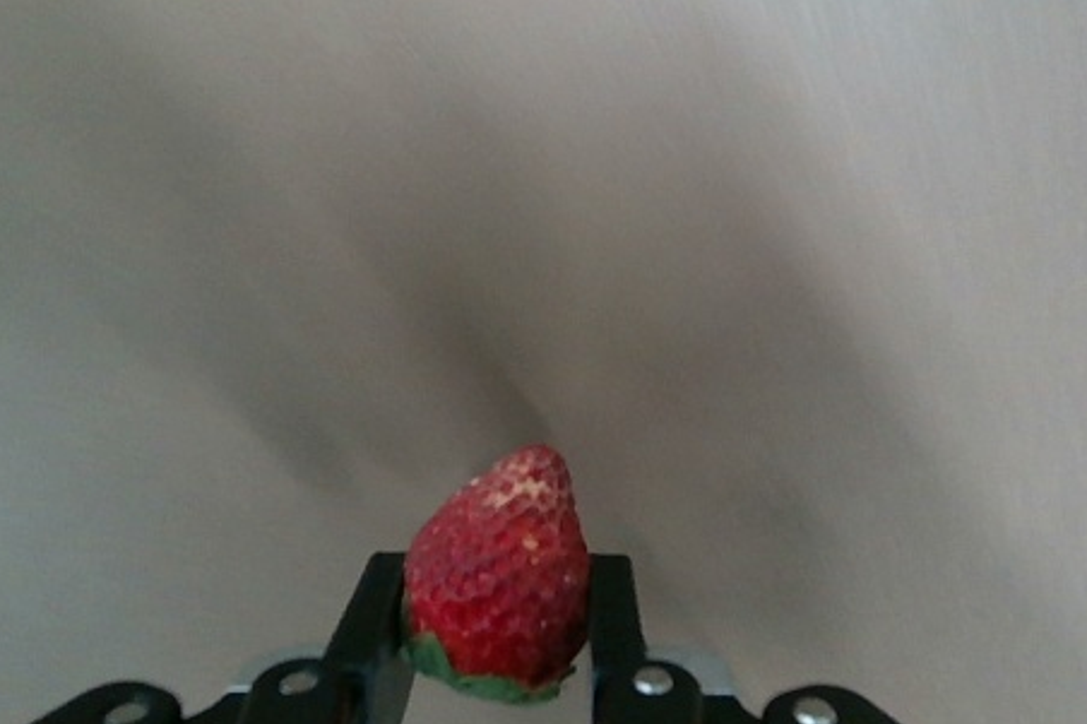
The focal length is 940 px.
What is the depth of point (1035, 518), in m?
0.17
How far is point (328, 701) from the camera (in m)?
0.11
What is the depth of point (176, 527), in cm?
18.8
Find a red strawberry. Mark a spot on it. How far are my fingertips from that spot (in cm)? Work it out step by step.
Where the fingertips would meet: at (497, 610), depth ≈ 16.4 cm
Red strawberry: at (496, 566), depth ≈ 13.4 cm
Ahead = object depth − fingertip depth = 13.4 − 16.4 = -3.0 cm
Right of the fingertips ≈ 0.2 cm
Down from the fingertips ≈ -1.8 cm
Straight-line distance = √(ahead² + right² + down²) = √((-3.0)² + 0.2² + (-1.8)²) = 3.5 cm
